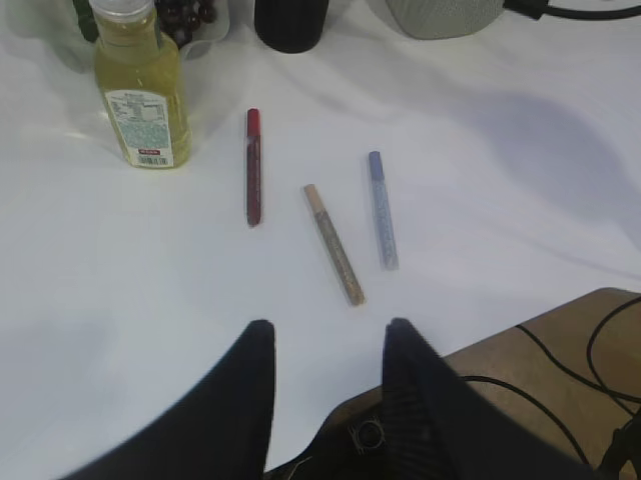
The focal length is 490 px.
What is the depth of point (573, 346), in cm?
53.9
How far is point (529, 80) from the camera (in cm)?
61.3
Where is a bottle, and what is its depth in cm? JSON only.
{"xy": [141, 90], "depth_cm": 36.9}
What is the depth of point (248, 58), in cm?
55.3
